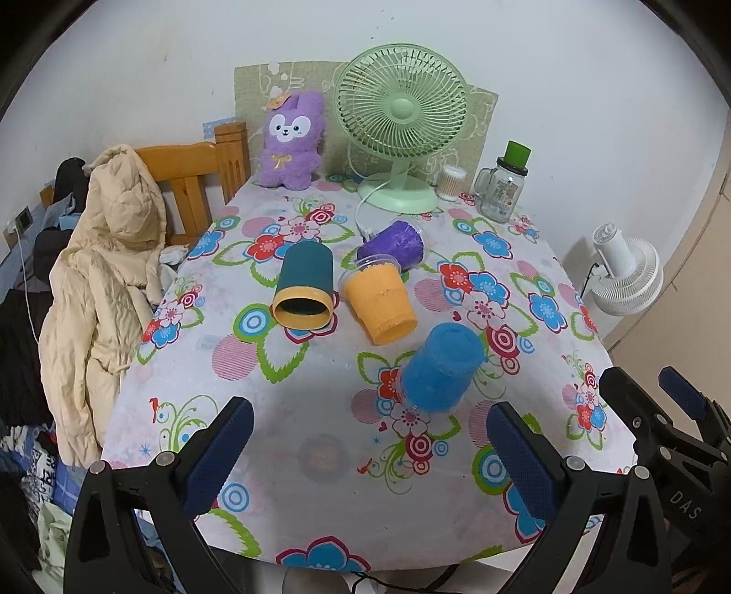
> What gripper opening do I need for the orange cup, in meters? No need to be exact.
about 0.06 meters
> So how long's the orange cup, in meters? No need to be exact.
about 0.10 meters
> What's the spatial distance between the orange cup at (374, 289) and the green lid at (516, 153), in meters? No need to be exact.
about 0.46 meters
